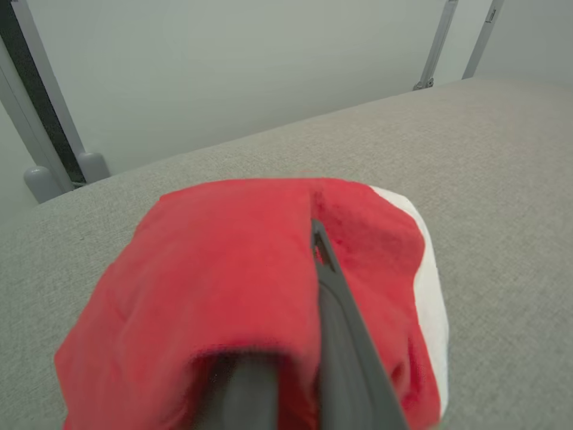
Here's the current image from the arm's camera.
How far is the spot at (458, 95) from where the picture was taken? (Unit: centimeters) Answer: 44.3
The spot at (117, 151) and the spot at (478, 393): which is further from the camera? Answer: spot at (117, 151)
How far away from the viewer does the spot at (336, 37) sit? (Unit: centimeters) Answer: 68.9
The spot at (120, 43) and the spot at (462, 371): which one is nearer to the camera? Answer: spot at (462, 371)
